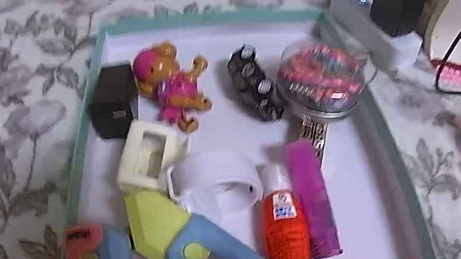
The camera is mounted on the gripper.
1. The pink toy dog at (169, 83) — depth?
Estimated at 26.4 cm.
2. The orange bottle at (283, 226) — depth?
Estimated at 20.1 cm.
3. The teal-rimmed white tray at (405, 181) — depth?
Estimated at 20.4 cm.
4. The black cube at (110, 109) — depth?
Estimated at 24.9 cm.
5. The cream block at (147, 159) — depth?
Estimated at 23.3 cm.
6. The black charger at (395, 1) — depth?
Estimated at 25.3 cm.
